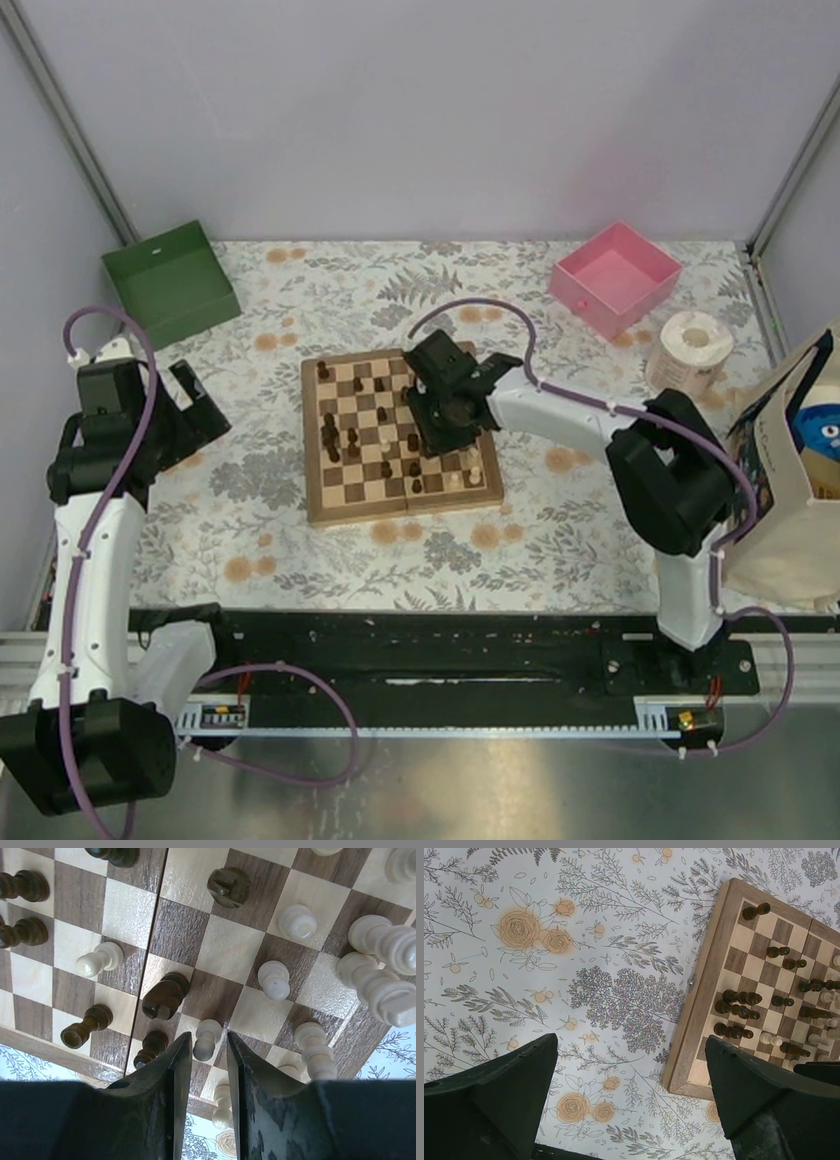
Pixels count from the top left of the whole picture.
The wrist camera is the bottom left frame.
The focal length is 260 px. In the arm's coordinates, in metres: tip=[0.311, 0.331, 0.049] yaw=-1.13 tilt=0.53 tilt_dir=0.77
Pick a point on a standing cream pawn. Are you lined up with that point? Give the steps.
Standing cream pawn: at (206, 1043)
Going straight down, the gripper lands at: (207, 1040)
Gap right in the picture ≈ 0.002 m
Gap up in the picture ≈ 0.004 m
Picture right, in the arm's axes = (cos(yaw), sin(yaw)) = (cos(-1.13), sin(-1.13)) = (0.427, -0.904)
Picture up, in the arm's axes = (-sin(yaw), cos(yaw)) = (0.904, 0.427)
Move = gap right × picture right + gap up × picture up = 0.002 × (0.427, -0.904) + 0.004 × (0.904, 0.427) = (0.004, 0.000) m
Target = tip + move = (0.311, 0.331) + (0.004, 0.000) = (0.315, 0.331) m
Length of the move = √(0.004² + 0.000²) = 0.004 m
Lined up (within 0.02 m)? 0.004 < 0.02, so yes
